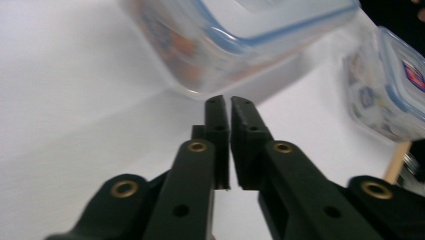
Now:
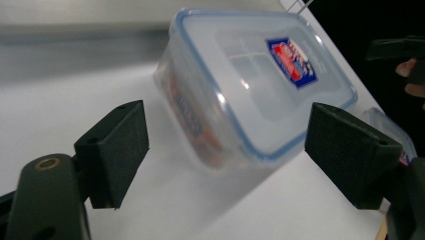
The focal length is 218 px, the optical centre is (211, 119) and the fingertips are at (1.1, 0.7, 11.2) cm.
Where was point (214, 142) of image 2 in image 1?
[184, 47]
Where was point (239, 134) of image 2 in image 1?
[200, 11]
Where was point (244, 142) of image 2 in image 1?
[207, 19]
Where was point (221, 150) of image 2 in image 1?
[193, 54]
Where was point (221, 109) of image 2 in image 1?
out of view
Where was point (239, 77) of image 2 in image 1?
out of view
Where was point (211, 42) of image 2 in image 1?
out of view
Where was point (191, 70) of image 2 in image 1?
out of view
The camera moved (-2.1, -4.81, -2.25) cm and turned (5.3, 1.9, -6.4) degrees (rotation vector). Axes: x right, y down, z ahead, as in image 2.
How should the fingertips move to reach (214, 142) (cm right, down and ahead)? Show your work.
Same point in image 1: (184, 47)
Lens distortion: small
Without the rotation = (184, 47) rotated by (-5.3, -1.9, 6.4) degrees = (184, 66)
Disparity in y = 66 - 142 = -76 px
Pixels from centre = 66 - 119 = -53 px
Depth = (focal length * move down - pixels from centre * move ahead) / disparity = (218 * (-4.81) - (-53) * (-2.25)) / (-76) = (-1048.58 - 119.25) / (-76) = -1167.83 / (-76) = 15.4 cm
Right of the camera = (x - centre x) * depth / focal length = (214 - 211) * 15.4 / 218 = 0.2 cm
Down from the camera = (y - centre y) * depth / focal length = (142 - 119) * 15.4 / 218 = 1.6 cm
Offset = (right, down, depth) - fingertips = (0.2, 1.6, 15.4) - (1.1, 0.7, 11.2) = (-0.9, 0.9, 4.2) cm
Between the fingers? no
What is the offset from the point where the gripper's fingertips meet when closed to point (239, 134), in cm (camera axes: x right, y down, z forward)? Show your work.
Same point in image 1: (200, 11)
Lens distortion: small
Without the rotation = (200, 11) rotated by (-5.3, -1.9, 6.4) degrees = (204, 34)
Disparity in y = 34 - 134 = -100 px
Pixels from centre = 34 - 119 = -85 px
Depth = (focal length * move down - pixels from centre * move ahead) / disparity = (218 * (-4.81) - (-85) * (-2.25)) / (-100) = (-1048.58 - 191.25) / (-100) = -1239.83 / (-100) = 12.4 cm
Right of the camera = (x - centre x) * depth / focal length = (239 - 211) * 12.4 / 218 = 1.6 cm
Down from the camera = (y - centre y) * depth / focal length = (134 - 119) * 12.4 / 218 = 0.9 cm
Offset = (right, down, depth) - fingertips = (1.6, 0.9, 12.4) - (1.1, 0.7, 11.2) = (0.5, 0.2, 1.2) cm
Between the fingers? maybe
